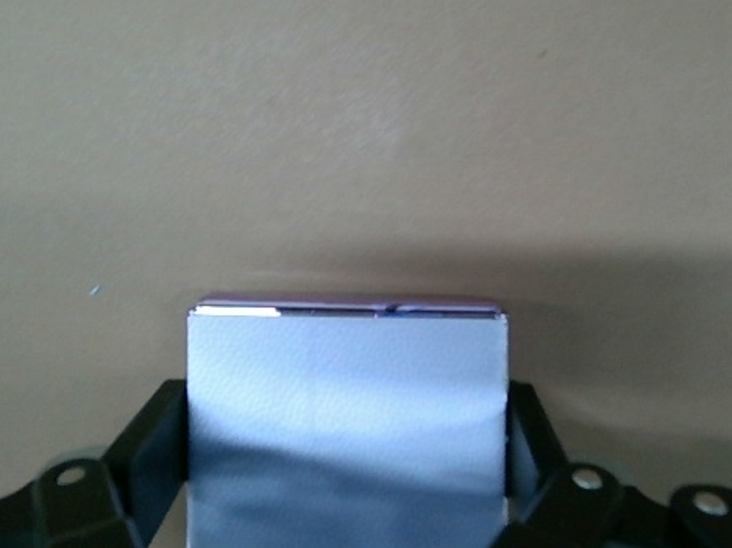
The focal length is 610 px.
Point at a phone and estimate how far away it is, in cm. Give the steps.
Position in the image: (347, 412)
Endpoints: (189, 425), (504, 425)
Size in the image = 504 - 189 = 315 px
True size ≈ 7.1 cm
Distance from the camera = focal length * true size / size in the image = 610 * 7.1 / 315 = 13.7 cm
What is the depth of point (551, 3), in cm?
15.1
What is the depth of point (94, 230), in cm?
16.1
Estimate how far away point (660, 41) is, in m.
0.148
